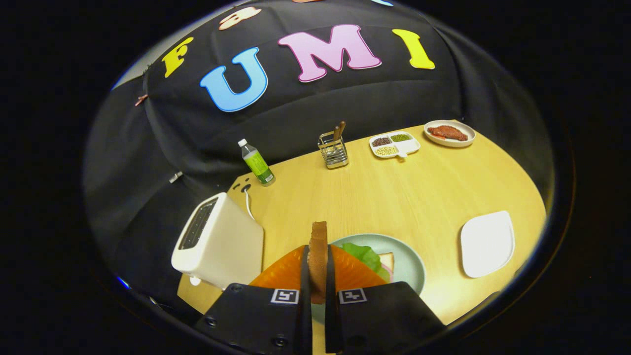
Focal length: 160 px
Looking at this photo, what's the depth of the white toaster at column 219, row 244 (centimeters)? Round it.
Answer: Roughly 20 cm.
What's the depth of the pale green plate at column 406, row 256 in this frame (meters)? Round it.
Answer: 0.20 m from the camera.
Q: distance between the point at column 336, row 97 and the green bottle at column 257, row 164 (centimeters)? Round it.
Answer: approx 43 cm
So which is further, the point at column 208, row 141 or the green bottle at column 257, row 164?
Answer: The point at column 208, row 141 sits farther back.
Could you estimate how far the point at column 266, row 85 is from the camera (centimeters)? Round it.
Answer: About 51 cm.
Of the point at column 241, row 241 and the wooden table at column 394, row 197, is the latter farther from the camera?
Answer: yes
